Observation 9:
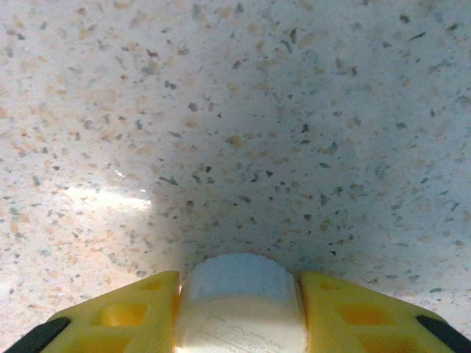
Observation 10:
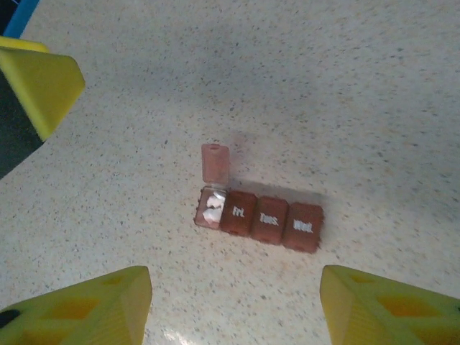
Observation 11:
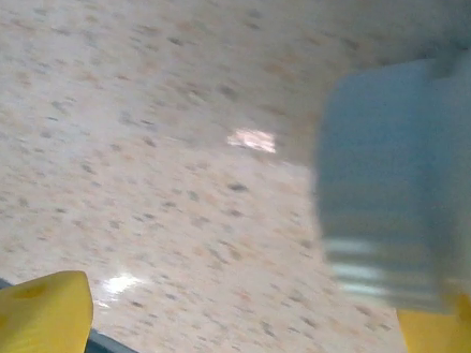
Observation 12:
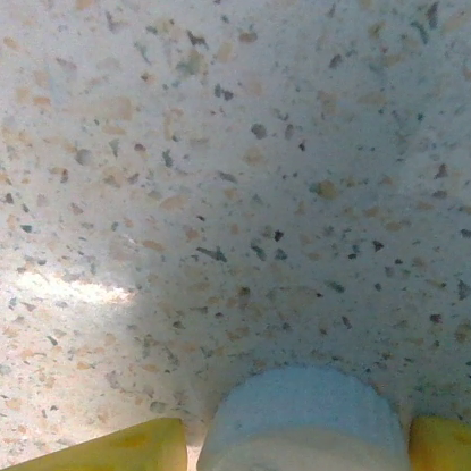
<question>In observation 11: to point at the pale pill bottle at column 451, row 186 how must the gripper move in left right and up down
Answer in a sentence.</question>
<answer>You point straight at the pale pill bottle at column 451, row 186 after moving 2.6 cm right and 4.2 cm up.</answer>
